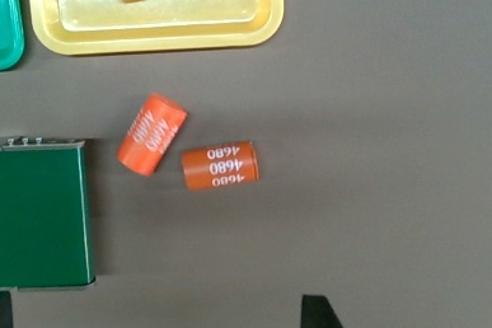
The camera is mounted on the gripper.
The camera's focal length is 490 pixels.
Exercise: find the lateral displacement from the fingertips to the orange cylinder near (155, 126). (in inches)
left: 1.1
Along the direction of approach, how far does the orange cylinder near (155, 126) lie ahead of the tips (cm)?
37.3
